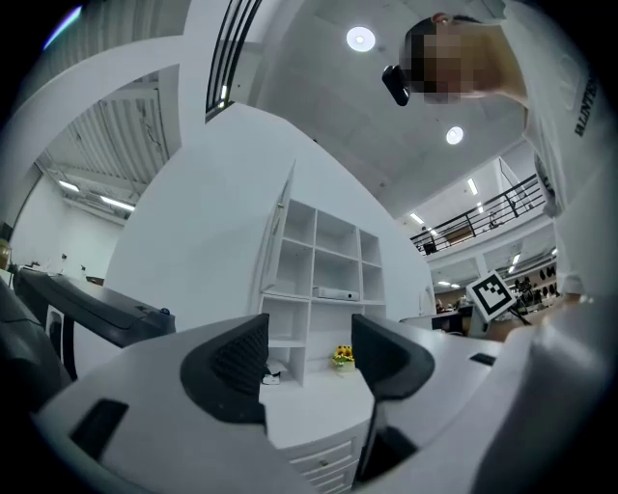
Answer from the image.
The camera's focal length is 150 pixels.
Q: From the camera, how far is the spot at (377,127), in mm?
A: 3507
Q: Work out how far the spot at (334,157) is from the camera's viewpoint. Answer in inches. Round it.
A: 183
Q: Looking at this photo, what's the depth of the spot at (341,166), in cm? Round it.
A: 201
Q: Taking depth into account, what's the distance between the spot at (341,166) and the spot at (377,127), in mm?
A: 3245
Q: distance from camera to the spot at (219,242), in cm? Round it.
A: 90
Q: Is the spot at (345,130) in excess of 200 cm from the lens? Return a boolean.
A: True
